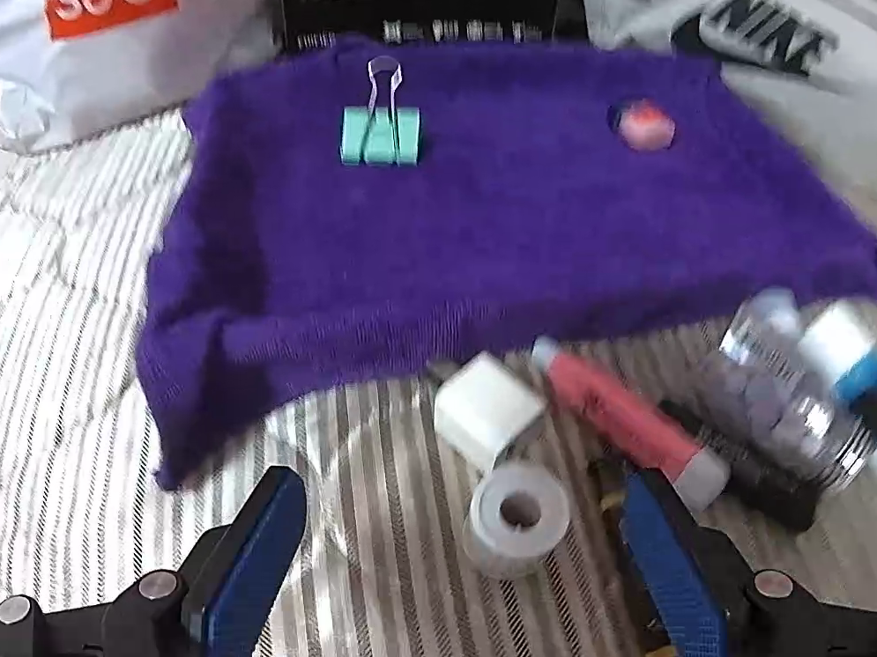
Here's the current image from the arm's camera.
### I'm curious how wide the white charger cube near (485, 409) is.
30 mm

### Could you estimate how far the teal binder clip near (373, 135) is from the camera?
272 mm

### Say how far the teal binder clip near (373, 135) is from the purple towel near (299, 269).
92 mm

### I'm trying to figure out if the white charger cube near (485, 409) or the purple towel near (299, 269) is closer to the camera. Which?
The white charger cube

